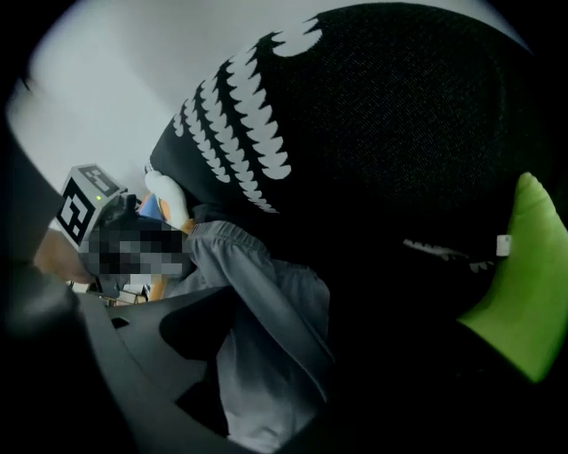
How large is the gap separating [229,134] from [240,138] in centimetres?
2.0

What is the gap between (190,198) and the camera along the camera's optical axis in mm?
437

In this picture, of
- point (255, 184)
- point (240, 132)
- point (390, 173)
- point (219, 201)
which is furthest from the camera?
point (219, 201)

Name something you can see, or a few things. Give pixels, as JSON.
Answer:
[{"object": "grey cloth", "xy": [266, 318]}]

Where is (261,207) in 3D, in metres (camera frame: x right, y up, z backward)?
(-0.047, 0.037, -0.272)

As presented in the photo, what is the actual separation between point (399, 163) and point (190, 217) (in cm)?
59.1

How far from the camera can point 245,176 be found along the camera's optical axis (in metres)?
0.213

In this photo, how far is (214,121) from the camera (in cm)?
15.2

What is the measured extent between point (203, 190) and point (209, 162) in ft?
0.454

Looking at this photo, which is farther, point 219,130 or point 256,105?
point 219,130

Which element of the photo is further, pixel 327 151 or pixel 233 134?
pixel 233 134

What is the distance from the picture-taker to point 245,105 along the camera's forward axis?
118 mm

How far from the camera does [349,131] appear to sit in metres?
0.099

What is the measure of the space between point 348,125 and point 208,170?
0.272m

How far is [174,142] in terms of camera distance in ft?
0.763

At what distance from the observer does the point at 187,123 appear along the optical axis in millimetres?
176

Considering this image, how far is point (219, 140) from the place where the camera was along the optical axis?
0.175 metres

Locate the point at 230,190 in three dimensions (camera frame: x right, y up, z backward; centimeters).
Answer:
(-11.5, 7.5, -27.1)
